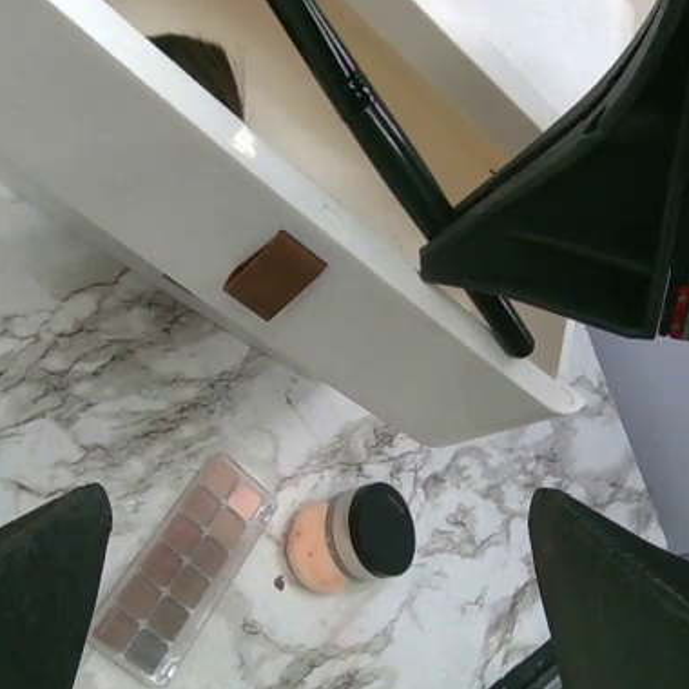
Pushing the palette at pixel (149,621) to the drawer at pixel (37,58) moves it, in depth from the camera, closer
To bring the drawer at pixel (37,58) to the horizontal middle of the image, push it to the right.
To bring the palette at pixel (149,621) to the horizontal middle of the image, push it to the right.
